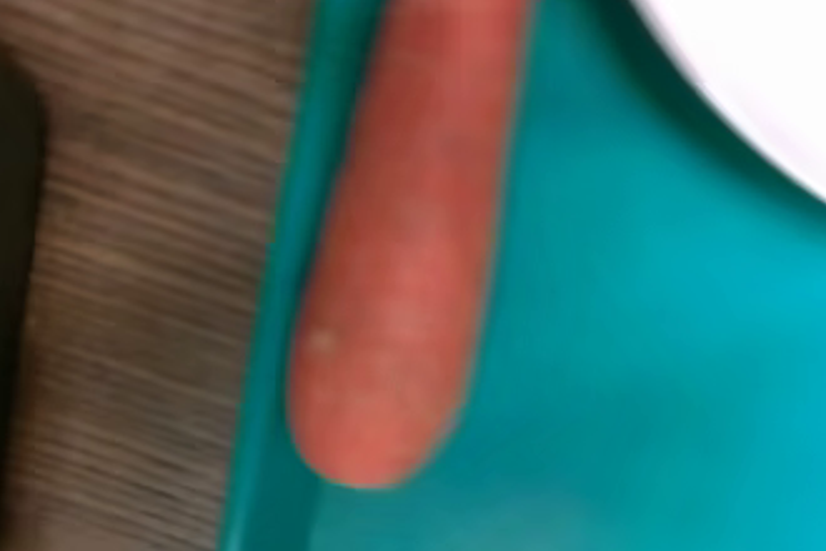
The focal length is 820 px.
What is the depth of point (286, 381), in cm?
15.0
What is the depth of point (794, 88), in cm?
12.9
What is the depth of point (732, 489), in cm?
16.1
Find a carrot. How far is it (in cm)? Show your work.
Pixel: (399, 281)
Edge pixels: (338, 180), (497, 215)
Size in pixels = √((497 − 338)² + (215 − 180)²) = 163 px
True size ≈ 2.6 cm
Depth = focal length × true size ÷ size in pixels = 820 × 2.6 ÷ 163 = 13.1 cm
